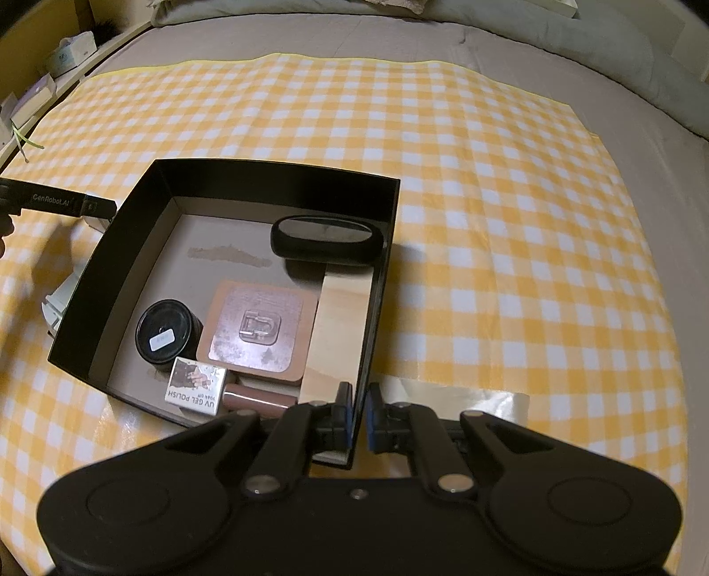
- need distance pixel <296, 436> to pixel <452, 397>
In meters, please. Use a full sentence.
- The estimated distance from pixel <452, 397> to pixel <296, 436> is 0.156 m.
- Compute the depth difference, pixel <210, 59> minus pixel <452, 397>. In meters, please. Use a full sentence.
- Relative to the camera, pixel <210, 59> is deeper than pixel <452, 397> by 0.221 m.
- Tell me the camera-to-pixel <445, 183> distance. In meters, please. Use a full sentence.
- In this image, the depth of pixel <445, 183> is roughly 0.303 m.
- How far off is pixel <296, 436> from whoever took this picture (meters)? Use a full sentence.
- The range from the camera to pixel <296, 436> is 0.081 m.
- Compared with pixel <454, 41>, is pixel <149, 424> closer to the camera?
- yep
